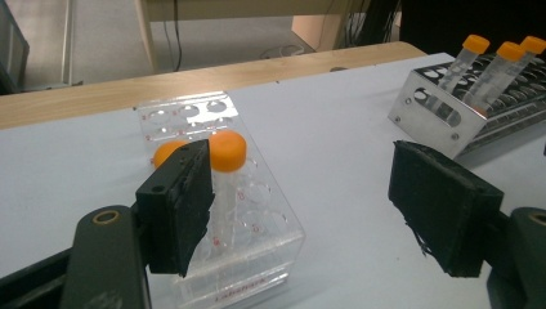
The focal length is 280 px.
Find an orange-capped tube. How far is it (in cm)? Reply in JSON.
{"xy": [228, 169], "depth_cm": 14.2}
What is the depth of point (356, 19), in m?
1.731
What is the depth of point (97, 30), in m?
1.930
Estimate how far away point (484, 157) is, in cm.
35.1
